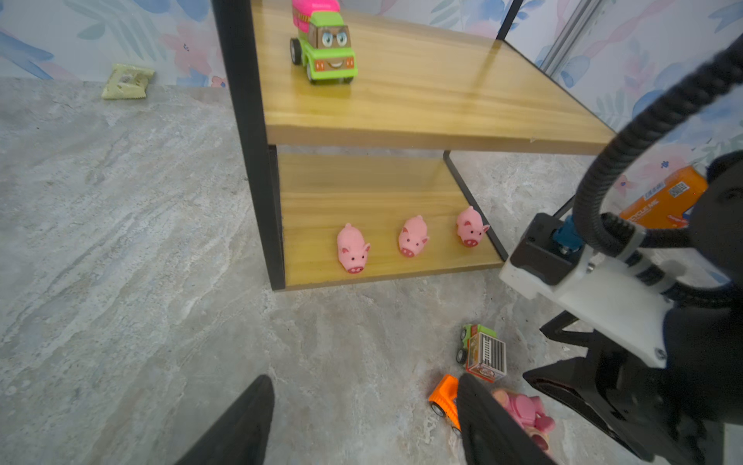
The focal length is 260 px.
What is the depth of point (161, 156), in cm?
33.8
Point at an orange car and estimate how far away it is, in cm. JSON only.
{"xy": [442, 399], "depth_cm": 22.3}
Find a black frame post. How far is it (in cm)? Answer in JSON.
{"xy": [233, 45], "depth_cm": 9.8}
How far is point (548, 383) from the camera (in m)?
0.208
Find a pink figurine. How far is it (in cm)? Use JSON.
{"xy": [352, 247], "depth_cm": 27.1}
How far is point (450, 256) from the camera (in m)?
0.325
